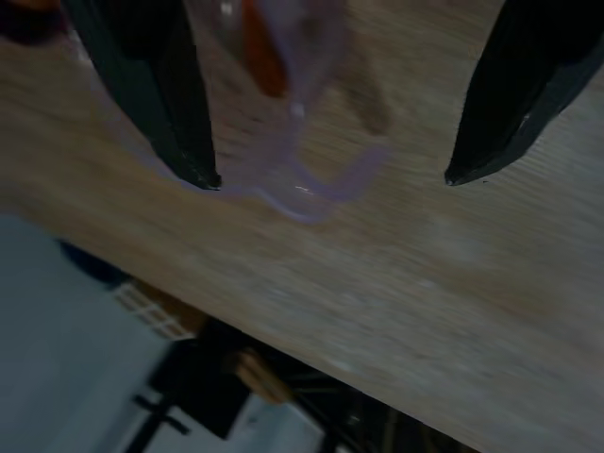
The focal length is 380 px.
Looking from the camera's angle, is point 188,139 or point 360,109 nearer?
point 188,139

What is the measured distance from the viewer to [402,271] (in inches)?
12.52

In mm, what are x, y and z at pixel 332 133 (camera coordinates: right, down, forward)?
(19, -66, 259)

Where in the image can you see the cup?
[283, 104]

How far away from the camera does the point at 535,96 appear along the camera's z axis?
7.1cm

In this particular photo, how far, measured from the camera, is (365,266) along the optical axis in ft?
1.084

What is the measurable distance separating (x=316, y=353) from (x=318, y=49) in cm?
34.5

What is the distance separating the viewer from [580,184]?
0.220 metres

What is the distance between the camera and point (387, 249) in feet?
1.012

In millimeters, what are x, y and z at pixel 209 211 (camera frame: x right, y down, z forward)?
(-92, -18, 362)

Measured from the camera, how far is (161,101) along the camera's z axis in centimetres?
7.2

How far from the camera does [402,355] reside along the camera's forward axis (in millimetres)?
395

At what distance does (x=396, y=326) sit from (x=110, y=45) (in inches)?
13.77

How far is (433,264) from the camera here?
0.987 ft

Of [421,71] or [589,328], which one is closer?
[421,71]

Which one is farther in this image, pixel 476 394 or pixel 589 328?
pixel 476 394

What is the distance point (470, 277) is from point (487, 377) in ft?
0.451

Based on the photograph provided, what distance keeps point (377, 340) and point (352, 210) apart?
0.167 m
